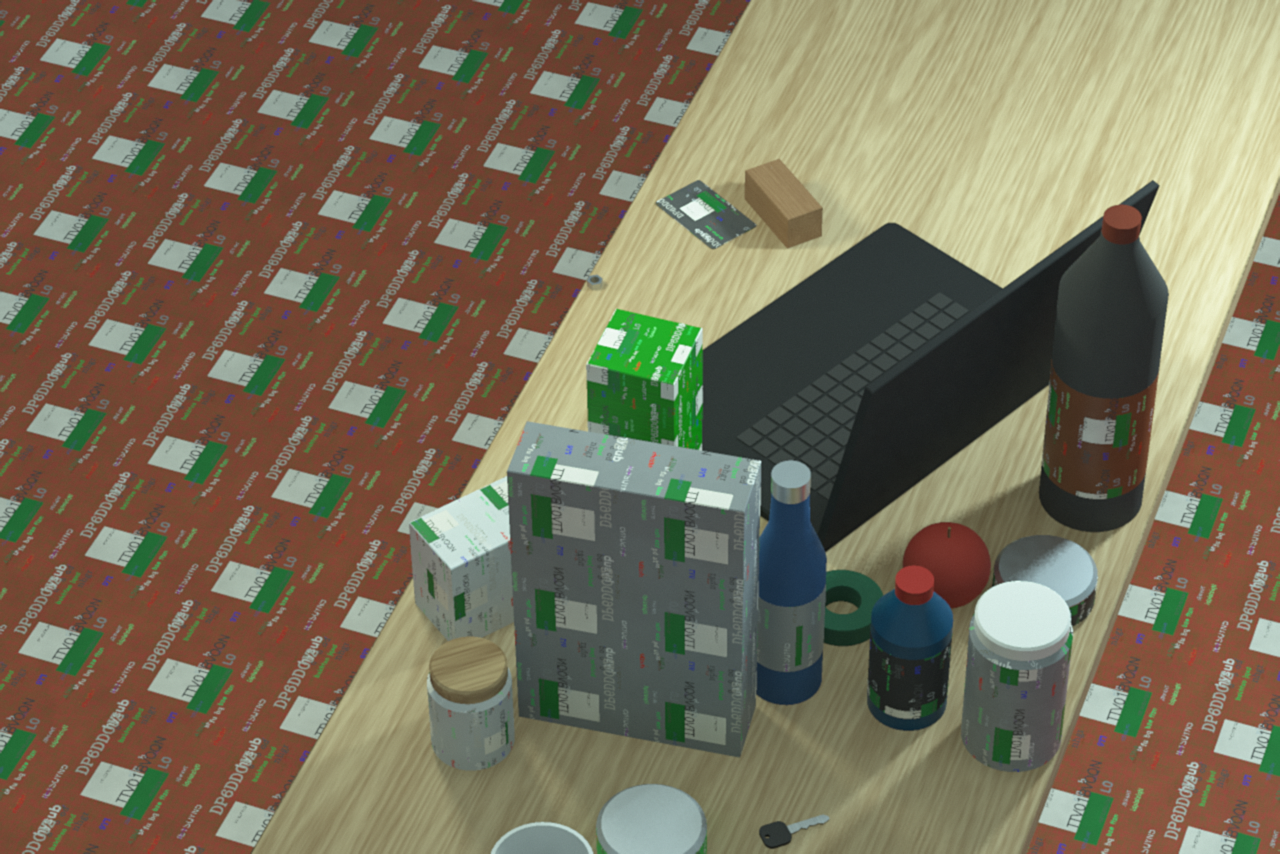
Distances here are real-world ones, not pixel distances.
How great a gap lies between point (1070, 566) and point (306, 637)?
1.109 meters

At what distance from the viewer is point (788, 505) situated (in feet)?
8.769

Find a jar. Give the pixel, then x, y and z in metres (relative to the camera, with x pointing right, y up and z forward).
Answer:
(470, 704), at (-0.131, -0.215, 2.707)

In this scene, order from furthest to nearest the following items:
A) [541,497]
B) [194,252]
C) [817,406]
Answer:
[194,252]
[817,406]
[541,497]

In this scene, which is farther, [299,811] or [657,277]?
[657,277]

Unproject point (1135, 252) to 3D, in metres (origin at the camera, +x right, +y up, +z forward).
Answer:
(0.392, 0.138, 2.771)

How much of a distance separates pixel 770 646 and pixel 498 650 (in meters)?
0.217

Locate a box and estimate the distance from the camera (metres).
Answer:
(635,587), 2.662 metres

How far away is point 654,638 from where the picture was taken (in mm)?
2696

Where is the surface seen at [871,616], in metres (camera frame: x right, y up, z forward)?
(0.182, -0.149, 2.743)

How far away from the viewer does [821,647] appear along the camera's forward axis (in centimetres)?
278.8

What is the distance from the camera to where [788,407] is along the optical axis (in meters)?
3.039

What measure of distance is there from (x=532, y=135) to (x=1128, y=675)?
1.107 meters

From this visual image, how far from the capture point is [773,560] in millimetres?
2707

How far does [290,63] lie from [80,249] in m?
0.421

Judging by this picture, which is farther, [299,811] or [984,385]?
[984,385]

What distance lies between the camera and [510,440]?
3.031m

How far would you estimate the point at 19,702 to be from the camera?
3.653m

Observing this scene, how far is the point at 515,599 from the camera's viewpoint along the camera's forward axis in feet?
8.876
